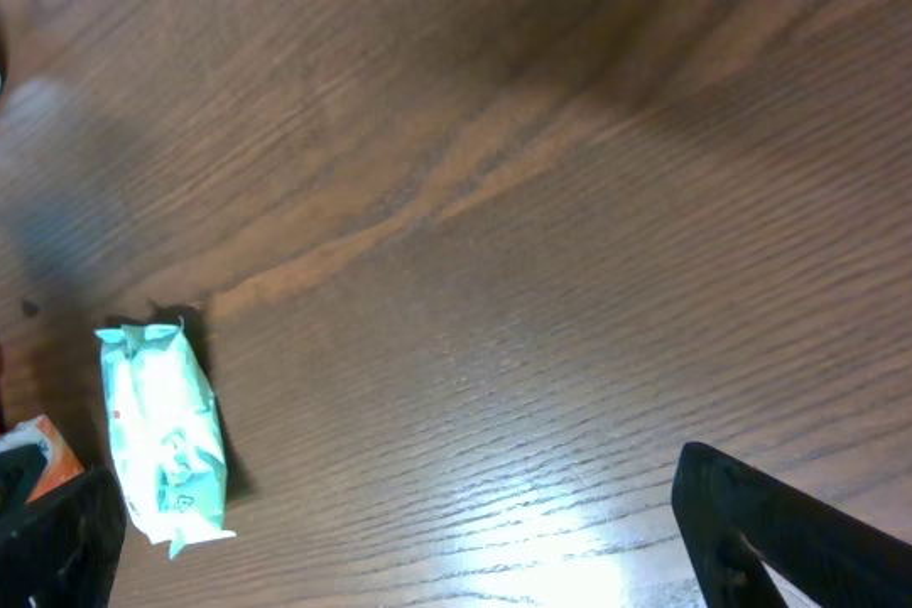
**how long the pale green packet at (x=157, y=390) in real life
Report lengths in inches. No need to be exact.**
approximately 5 inches

